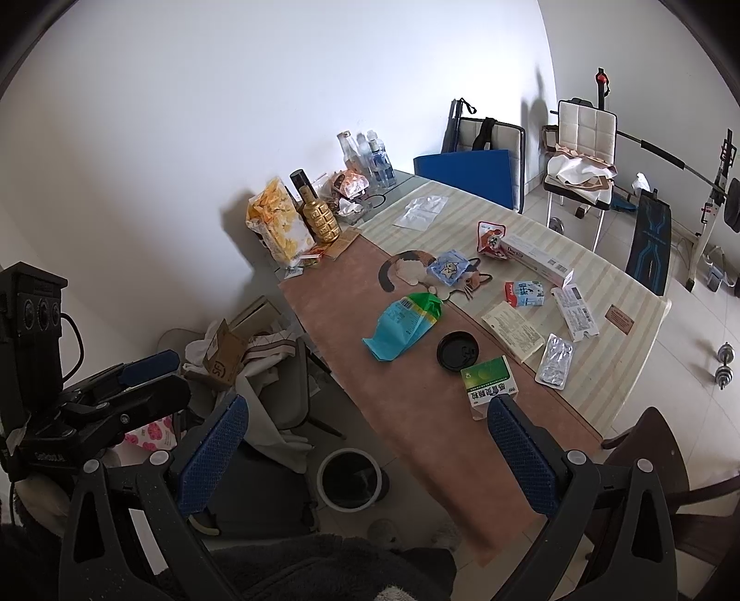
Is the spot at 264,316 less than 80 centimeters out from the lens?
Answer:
no
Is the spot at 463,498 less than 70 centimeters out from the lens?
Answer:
yes
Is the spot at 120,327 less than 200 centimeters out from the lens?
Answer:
yes
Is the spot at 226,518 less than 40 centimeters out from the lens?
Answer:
no
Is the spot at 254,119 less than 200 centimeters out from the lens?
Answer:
yes
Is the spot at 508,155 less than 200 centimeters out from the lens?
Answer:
yes
